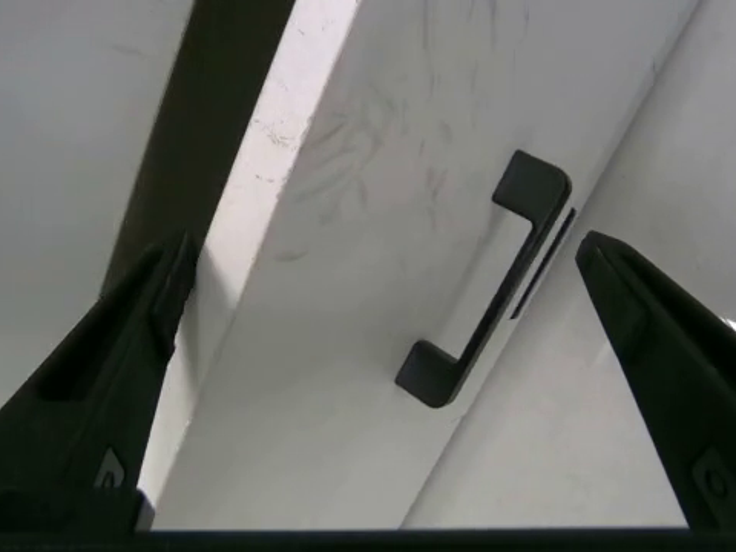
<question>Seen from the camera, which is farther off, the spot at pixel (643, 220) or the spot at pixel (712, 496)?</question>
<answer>spot at pixel (643, 220)</answer>
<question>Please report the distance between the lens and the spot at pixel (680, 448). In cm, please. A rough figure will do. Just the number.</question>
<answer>9</answer>
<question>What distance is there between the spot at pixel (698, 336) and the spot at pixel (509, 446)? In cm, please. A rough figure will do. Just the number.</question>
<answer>50</answer>
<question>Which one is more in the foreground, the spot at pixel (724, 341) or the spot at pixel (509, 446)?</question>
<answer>spot at pixel (724, 341)</answer>
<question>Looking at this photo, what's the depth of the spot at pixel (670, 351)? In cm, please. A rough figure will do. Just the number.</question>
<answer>9</answer>
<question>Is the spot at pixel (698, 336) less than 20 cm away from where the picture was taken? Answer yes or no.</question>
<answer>yes</answer>
